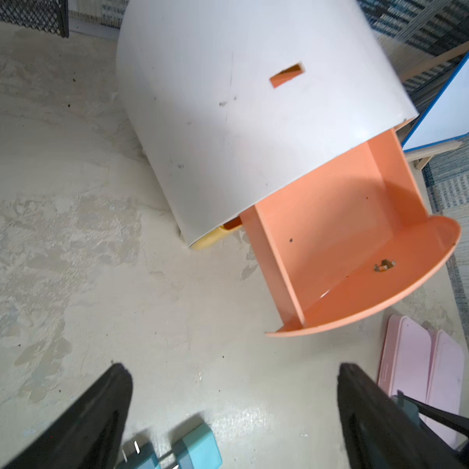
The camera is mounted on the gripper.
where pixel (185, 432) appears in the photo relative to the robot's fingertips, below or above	below
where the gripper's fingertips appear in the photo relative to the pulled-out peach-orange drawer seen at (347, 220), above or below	below
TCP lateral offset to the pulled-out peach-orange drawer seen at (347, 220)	10.4 centimeters to the right
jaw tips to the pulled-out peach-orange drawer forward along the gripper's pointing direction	16.1 centimeters
